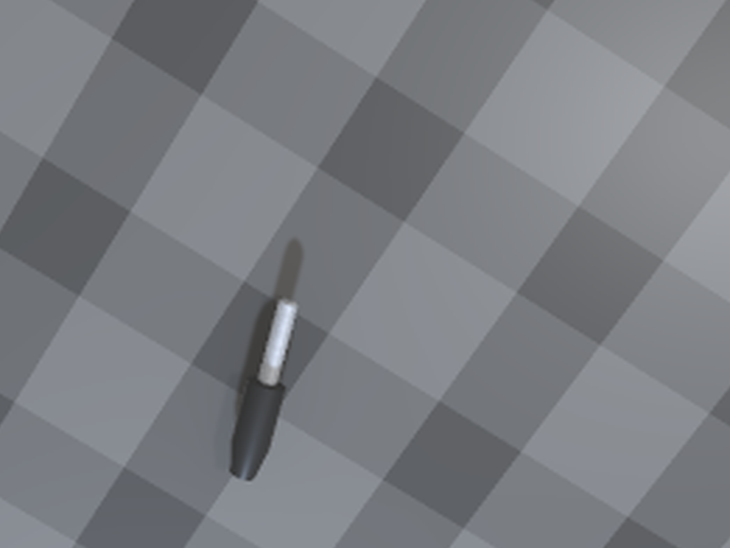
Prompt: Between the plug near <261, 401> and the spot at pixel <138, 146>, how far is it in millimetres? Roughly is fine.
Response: 57 millimetres

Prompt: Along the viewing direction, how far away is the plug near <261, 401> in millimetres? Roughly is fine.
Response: 213 millimetres

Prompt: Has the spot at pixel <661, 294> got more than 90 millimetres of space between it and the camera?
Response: yes

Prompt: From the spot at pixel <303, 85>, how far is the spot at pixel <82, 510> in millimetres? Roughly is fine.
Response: 101 millimetres

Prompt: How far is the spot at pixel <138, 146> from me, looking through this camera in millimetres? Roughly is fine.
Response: 208 millimetres

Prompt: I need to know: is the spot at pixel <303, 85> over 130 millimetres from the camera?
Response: yes

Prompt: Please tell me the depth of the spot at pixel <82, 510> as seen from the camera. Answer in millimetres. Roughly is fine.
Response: 221 millimetres

